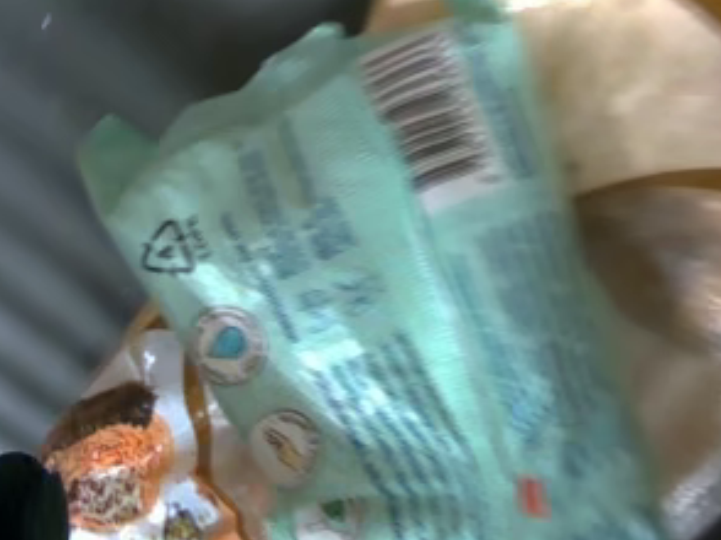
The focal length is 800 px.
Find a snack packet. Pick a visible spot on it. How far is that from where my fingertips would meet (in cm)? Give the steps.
Where the fingertips would meet: pixel (428, 502), depth: about 9.5 cm
Snack packet: pixel (339, 217), depth: about 11.8 cm
Ahead = object depth - fingertip depth = 11.8 - 9.5 = 2.3 cm
Right of the fingertips: about -1.3 cm
Down from the fingertips: about -3.4 cm
Total distance = sqrt(ahead^2 + right^2 + down^2) = sqrt(2.3^2 + (-1.3)^2 + (-3.4)^2) = 4.3 cm
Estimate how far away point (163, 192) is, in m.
0.121
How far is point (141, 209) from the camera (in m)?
0.122
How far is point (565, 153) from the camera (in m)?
0.139
